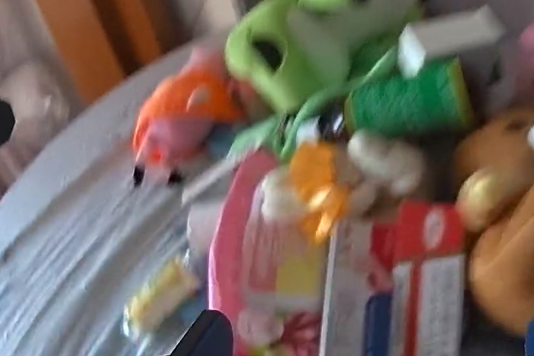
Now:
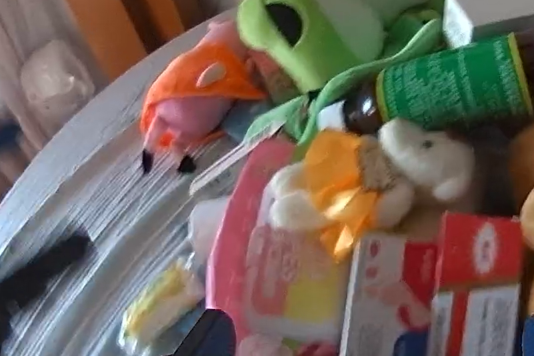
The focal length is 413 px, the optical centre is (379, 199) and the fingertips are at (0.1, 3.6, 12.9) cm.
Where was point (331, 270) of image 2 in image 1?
[312, 251]
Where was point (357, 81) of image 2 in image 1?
[329, 102]
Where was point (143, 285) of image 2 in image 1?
[143, 281]
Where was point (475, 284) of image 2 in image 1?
[427, 255]
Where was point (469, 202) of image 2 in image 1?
[421, 193]
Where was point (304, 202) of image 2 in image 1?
[291, 197]
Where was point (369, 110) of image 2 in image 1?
[340, 124]
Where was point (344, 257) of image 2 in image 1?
[323, 239]
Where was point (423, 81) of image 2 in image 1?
[383, 99]
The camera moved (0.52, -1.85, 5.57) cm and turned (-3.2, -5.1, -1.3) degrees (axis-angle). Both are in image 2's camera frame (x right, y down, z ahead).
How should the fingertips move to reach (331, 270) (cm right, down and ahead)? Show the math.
Match in image 1: (312, 251)
Lens distortion: small
Without the rotation = (312, 251) rotated by (3.2, 5.1, 1.3) degrees = (349, 226)
Disparity in y = 226 - 270 = -44 px
Pixels from centre = 226 - 199 = 27 px
Depth = (focal length × move down - pixels from centre × move ahead) / disparity = (413 × (-1.85) - 27 × 5.57) / (-44) = (-764.05 - 150.39) / (-44) = -914.44 / (-44) = 20.8 cm
Right of the camera = (x - centre x) × depth / focal length = (331 - 379) × 20.8 / 413 = -2.4 cm
Down from the camera = (y - centre y) × depth / focal length = (270 - 199) × 20.8 / 413 = 3.6 cm
Offset = (right, down, depth) - fingertips = (-2.4, 3.6, 20.8) - (0.1, 3.6, 12.9) = (-2.5, 0.0, 7.9) cm
Between the fingers? no
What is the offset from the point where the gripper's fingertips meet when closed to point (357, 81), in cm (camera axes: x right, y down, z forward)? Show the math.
Match in image 1: (329, 102)
Lens distortion: small
Without the rotation = (329, 102) rotated by (3.2, 5.1, 1.3) degrees = (368, 77)
Disparity in x = 368 - 357 = 11 px
Pixels from centre = 368 - 379 = -11 px
Depth = (focal length × move right - pixels from centre × move ahead) / disparity = (413 × 0.52 - (-11) × 5.57) / 11 = (214.76 - (-61.27)) / 11 = 276.03 / 11 = 25.1 cm
Right of the camera ≈ -1.3 cm
Down from the camera ≈ -7.4 cm
Offset = (right, down, depth) - fingertips = (-1.3, -7.4, 25.1) - (0.1, 3.6, 12.9) = (-1.4, -11.0, 12.2) cm
Between the fingers? no
